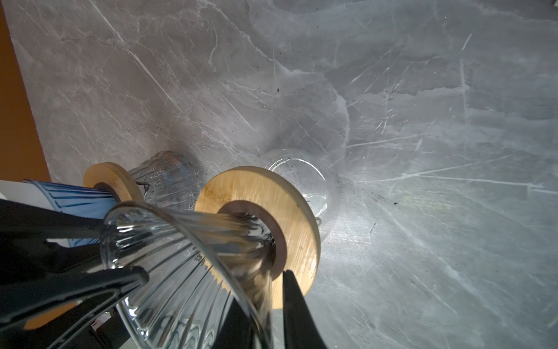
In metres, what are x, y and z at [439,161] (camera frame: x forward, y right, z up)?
(0.186, 0.159, 0.007)

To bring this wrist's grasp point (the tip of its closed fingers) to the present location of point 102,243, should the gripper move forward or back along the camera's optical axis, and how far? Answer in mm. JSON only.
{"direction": "forward", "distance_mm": 21}

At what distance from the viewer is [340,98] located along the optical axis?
8.20 inches

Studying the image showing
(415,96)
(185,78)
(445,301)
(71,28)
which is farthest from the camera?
(71,28)

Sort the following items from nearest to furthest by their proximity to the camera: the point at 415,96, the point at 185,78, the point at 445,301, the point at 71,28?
the point at 415,96 → the point at 445,301 → the point at 185,78 → the point at 71,28

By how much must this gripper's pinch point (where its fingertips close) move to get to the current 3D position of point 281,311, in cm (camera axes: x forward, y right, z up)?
(18.9, 1.4, -14.3)

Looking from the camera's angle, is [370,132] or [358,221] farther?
[358,221]

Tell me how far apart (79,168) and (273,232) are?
0.548m

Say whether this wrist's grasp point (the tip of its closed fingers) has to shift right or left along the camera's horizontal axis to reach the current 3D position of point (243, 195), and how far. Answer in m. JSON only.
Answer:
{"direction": "left", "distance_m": 0.019}

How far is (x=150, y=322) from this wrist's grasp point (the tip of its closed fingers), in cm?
9.0

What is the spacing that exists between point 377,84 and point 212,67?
0.665 feet

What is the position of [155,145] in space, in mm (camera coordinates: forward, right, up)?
(335, -201, 38)

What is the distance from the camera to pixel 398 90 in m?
0.187

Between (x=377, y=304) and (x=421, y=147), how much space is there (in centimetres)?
18.0

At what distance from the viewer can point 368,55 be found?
0.191m

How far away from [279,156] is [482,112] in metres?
0.192

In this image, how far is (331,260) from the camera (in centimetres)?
24.9

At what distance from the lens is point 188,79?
0.280 metres

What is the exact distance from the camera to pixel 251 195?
0.427ft

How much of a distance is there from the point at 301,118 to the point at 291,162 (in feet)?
0.166

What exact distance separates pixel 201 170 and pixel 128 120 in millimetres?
173

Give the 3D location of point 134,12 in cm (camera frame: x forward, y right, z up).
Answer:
(29.4, -20.8, 22.0)

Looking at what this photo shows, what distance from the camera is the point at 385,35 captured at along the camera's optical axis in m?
0.183

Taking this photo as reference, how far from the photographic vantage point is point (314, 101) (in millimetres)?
219

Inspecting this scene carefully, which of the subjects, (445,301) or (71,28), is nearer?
(445,301)

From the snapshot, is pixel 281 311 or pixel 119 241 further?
pixel 281 311

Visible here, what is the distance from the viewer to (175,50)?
0.279 metres
